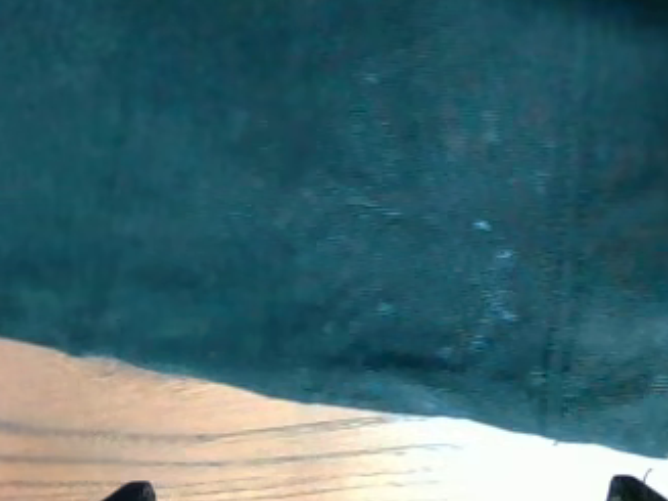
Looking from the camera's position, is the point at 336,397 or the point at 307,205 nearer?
the point at 307,205

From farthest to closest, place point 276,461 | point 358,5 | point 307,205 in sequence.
point 276,461, point 307,205, point 358,5

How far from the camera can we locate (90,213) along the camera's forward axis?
14.4 cm

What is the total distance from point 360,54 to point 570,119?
35mm

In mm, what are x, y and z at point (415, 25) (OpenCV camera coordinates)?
(13, -34, 102)

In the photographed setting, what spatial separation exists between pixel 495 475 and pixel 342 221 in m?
0.079

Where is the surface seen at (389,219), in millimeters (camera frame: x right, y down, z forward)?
(10, -6, 122)

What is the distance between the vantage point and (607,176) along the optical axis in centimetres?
10.5

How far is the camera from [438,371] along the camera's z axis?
0.435ft

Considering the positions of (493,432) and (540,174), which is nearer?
(540,174)

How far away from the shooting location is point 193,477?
199 millimetres

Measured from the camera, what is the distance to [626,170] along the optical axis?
0.341 feet

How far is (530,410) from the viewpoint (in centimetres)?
12.8

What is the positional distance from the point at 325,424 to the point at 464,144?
0.283 ft

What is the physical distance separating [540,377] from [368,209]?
4.6 cm

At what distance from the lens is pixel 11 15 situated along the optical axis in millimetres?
124

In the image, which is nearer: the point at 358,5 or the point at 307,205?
the point at 358,5

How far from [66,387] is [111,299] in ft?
0.165

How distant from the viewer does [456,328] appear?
12.8cm

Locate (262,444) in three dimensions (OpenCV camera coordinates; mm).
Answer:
(-19, 53, 179)

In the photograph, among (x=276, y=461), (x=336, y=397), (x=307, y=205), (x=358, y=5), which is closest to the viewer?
(x=358, y=5)

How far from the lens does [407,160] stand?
0.115 meters
